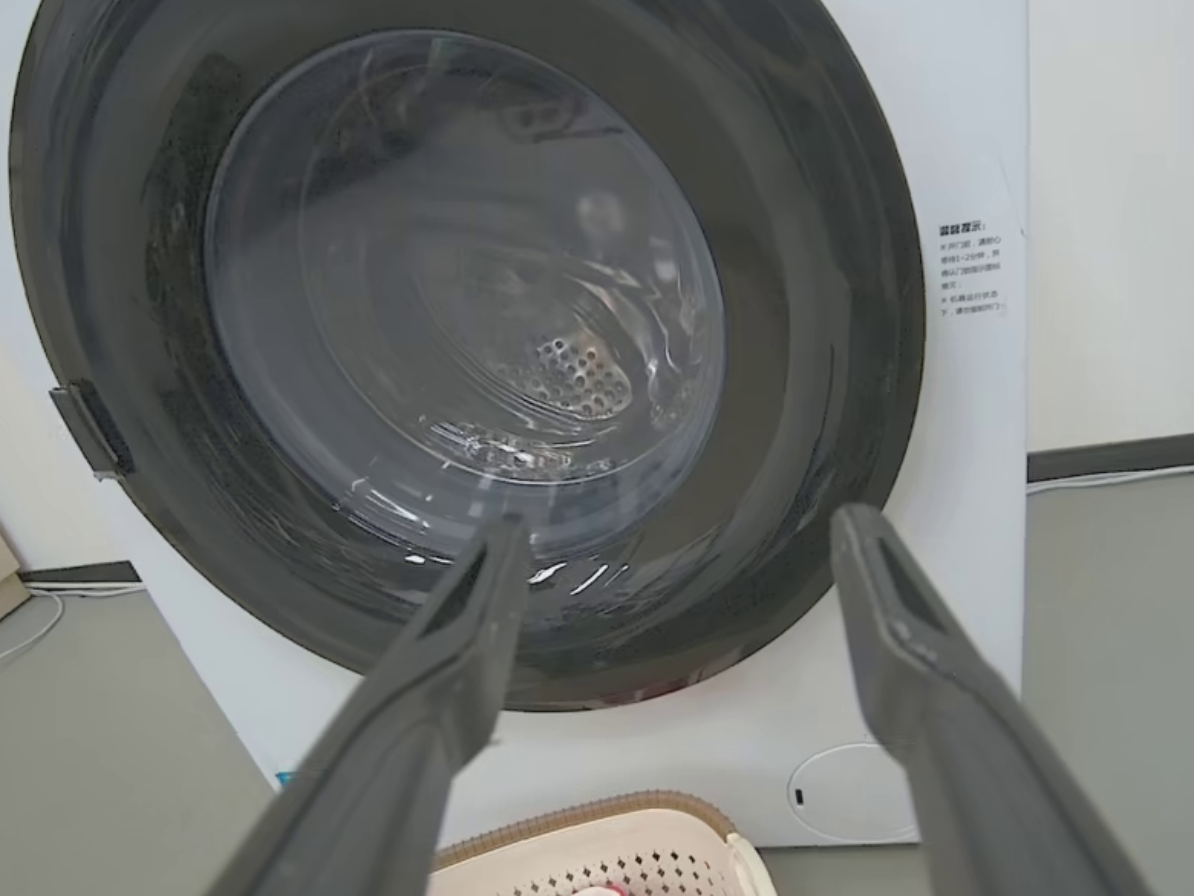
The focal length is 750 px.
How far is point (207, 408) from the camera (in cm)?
43.5
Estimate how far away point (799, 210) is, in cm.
32.0
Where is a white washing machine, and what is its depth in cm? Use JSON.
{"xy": [469, 163], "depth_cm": 39.3}
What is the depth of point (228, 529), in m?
0.45
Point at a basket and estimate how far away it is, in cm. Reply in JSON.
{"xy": [652, 844], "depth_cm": 48.1}
